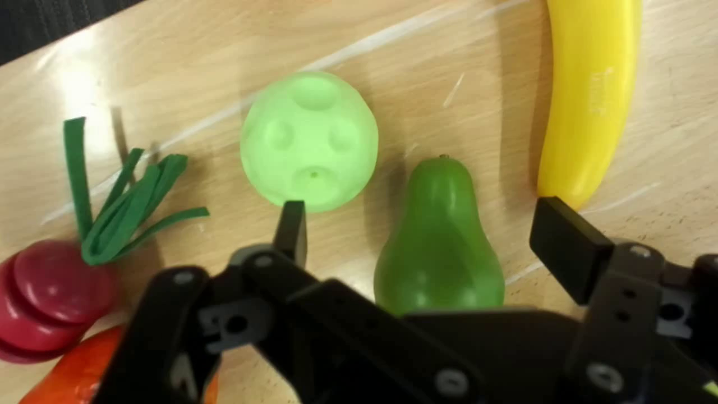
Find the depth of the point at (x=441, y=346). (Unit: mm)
74

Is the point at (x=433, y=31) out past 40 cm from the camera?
no

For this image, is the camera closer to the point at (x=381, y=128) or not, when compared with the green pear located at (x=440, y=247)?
no

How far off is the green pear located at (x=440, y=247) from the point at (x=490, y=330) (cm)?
9.7

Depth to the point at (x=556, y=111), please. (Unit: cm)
20.1

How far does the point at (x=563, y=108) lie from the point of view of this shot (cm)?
19.7

